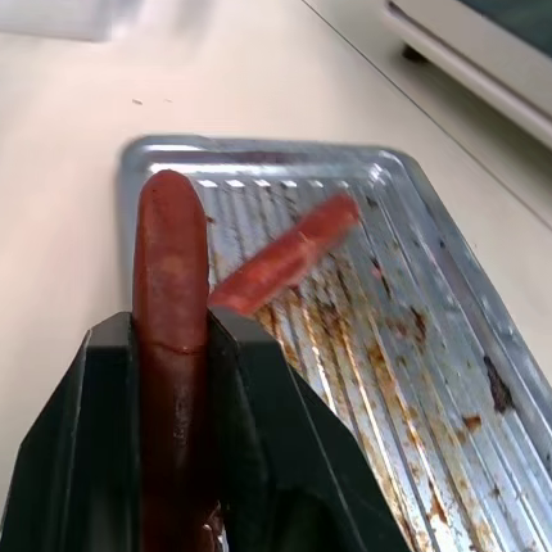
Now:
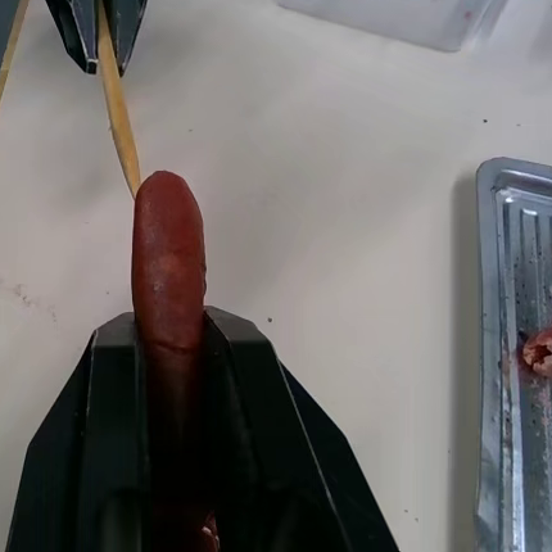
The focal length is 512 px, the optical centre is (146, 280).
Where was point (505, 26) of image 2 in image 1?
[147, 11]
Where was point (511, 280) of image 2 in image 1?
hidden
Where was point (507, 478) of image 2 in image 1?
hidden
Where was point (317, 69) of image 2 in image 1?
out of view
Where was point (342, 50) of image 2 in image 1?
out of view
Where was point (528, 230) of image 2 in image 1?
hidden
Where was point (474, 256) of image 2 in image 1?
hidden
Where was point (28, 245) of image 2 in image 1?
out of view
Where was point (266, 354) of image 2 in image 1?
on the gripper
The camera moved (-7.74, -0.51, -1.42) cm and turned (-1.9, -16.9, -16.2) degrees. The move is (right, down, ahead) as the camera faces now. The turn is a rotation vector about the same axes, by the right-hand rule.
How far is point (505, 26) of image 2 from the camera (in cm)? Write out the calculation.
Same point in image 1: (147, 11)
Lens distortion: small
With the camera's turn undone = (147, 11) rotated by (1.9, 16.9, 16.2) degrees = (389, 4)
Disparity in x = 389 - 505 = -116 px
Pixels from centre = 389 - 146 = 243 px
Depth = (focal length · move right - pixels from centre · move ahead) / disparity = (512 · (-7.74) - 243 · (-1.42)) / (-116) = (-3962.88 - (-345.06)) / (-116) = -3617.82 / (-116) = 31.2 cm
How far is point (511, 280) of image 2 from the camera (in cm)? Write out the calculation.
Same point in image 1: hidden, so can't triangulate
Depth by eye ≈ 20.8 cm
